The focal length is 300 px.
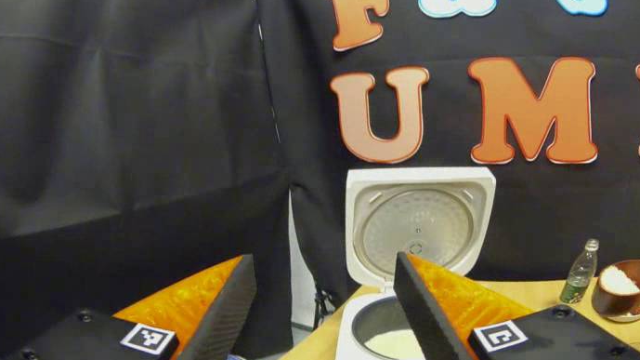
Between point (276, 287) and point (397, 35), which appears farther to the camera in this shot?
point (276, 287)

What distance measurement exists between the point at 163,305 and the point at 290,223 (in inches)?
43.88

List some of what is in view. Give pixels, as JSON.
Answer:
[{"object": "wooden spoon", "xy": [620, 283]}]

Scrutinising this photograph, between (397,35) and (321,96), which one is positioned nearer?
(397,35)

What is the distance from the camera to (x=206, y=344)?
0.264 ft

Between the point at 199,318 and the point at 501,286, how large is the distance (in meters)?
0.878

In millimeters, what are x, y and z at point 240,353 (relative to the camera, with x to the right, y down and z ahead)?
(-356, 923, 1121)

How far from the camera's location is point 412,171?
0.433 metres

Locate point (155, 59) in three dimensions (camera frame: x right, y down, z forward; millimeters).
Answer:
(-414, -326, 598)

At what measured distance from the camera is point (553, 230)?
2.039 feet

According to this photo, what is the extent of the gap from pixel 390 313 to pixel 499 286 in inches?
17.01

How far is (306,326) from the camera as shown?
56.10 inches

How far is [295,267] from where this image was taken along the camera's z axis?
1276mm

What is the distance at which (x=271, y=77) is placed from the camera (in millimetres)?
1073

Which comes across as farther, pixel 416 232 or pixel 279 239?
pixel 279 239

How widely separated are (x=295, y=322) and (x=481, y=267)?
105.7cm

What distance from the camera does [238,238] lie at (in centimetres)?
88.6

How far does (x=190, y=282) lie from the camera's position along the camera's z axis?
118mm
